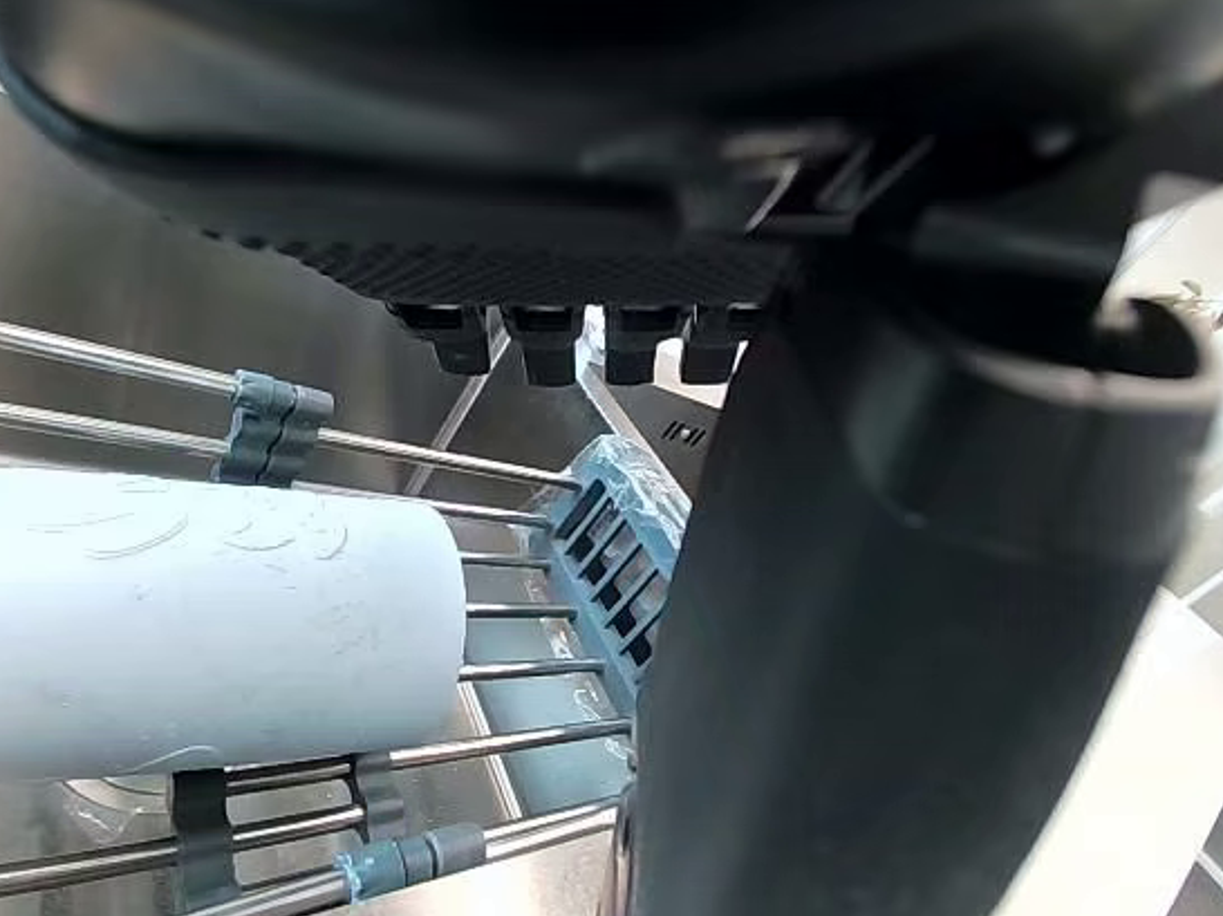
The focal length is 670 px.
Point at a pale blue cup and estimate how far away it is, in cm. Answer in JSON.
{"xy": [198, 625], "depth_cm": 17.2}
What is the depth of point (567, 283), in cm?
7.4
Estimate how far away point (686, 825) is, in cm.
6.4
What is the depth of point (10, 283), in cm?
30.2
